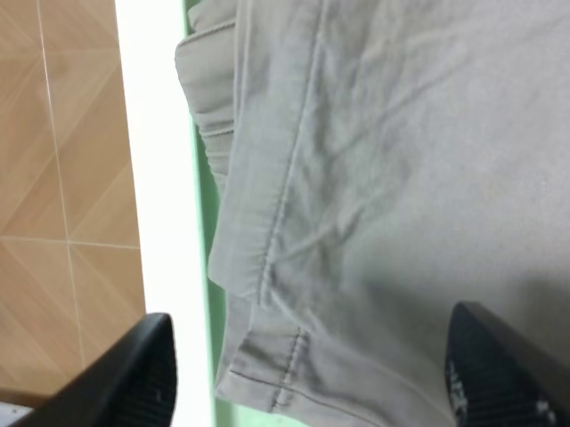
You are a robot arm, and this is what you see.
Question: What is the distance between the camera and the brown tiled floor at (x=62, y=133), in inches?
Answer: 37.2 in

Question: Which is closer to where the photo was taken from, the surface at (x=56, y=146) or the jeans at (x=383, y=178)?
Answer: The jeans at (x=383, y=178)

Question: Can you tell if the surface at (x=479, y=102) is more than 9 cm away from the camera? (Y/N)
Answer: Y

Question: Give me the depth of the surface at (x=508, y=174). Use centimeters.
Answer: 17.1 cm

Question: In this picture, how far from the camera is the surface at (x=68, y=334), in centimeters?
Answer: 106.6 cm

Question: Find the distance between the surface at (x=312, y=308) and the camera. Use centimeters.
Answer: 20.3 cm

